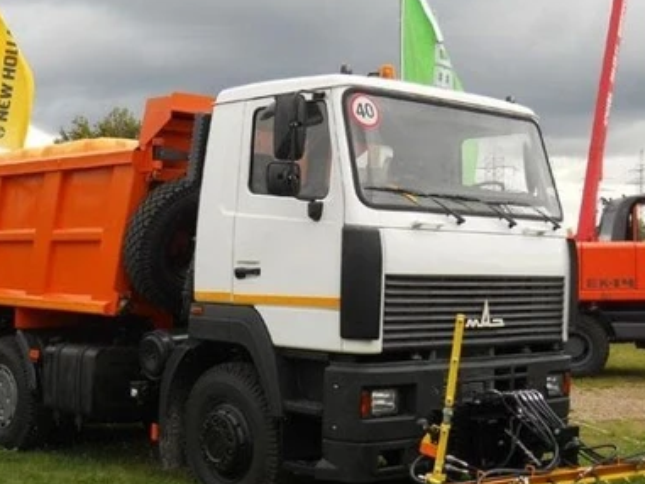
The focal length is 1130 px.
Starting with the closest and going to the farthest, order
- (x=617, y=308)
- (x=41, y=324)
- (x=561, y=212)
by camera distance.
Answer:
(x=561, y=212) → (x=41, y=324) → (x=617, y=308)

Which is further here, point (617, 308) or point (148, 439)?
point (617, 308)

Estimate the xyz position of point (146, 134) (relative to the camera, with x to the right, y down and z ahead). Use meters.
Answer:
(-1.32, -0.81, 8.40)

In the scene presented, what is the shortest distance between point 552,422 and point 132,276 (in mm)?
3150

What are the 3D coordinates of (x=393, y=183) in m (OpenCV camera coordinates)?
(0.43, -0.35, 6.90)

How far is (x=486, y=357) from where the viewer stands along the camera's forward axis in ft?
23.8

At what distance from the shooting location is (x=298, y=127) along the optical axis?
6.77 metres

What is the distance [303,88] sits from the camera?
279 inches

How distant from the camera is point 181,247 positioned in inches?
326

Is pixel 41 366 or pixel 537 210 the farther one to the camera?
pixel 41 366

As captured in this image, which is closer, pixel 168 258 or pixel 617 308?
pixel 168 258

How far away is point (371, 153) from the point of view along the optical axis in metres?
6.86

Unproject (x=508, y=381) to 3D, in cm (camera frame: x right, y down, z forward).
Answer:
(118, 89, 731)

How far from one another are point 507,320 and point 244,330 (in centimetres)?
169

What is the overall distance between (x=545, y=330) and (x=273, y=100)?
241 cm

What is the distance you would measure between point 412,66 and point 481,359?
784 centimetres

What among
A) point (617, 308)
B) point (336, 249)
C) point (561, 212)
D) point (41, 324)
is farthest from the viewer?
point (617, 308)

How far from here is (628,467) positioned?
23.2ft

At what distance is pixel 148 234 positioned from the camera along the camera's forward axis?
814 cm

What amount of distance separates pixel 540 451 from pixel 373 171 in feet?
6.60

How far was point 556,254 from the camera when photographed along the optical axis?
25.3ft

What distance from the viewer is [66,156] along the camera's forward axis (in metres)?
9.00

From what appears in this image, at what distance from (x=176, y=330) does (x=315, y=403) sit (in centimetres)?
185
